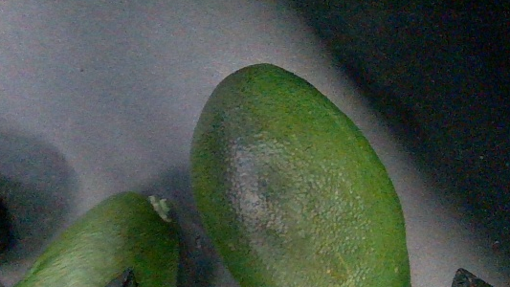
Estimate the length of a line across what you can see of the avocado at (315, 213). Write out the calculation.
Physical size ≈ 4.7 cm
Opposite edges: (228, 268), (385, 170)
Size in pixels = √((385 - 228)² + (268 - 170)²) = 185 px
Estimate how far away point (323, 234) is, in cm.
8.8
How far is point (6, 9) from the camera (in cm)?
13.1
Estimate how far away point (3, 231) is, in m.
0.140
